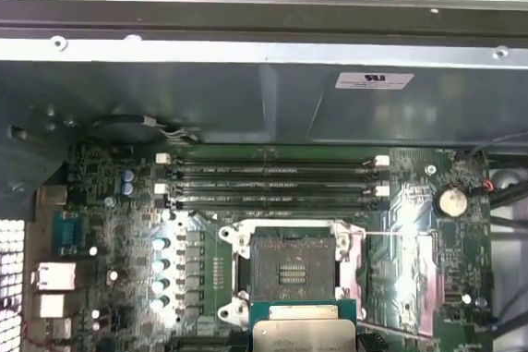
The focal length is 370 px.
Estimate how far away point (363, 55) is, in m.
0.114
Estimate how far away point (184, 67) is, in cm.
12.0
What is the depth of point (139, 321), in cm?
25.4
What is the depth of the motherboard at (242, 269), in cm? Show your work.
Real span ≈ 30.5 cm
Edges: (38, 277), (490, 260)
Apparent span = √((490 − 38)² + (277 − 260)²) = 452 px
Depth = focal length × real span ÷ apparent span = 370 × 30.5 ÷ 452 = 25.0 cm
